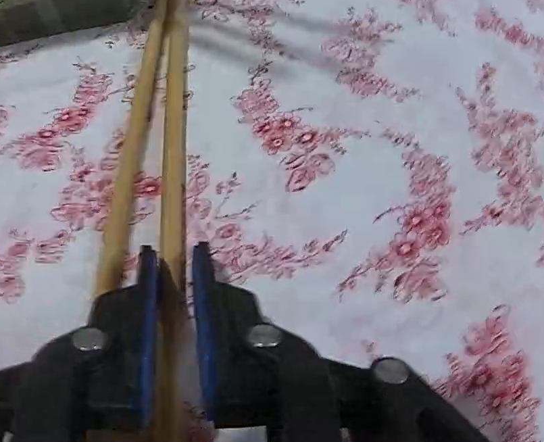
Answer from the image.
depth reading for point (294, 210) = 5.6 in.
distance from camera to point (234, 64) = 6.9 in.
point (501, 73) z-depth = 7.1 in.
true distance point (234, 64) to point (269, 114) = 1.4 in.
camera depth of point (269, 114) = 6.4 in.
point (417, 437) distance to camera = 2.5 in.
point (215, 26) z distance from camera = 7.5 in.
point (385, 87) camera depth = 6.7 in.
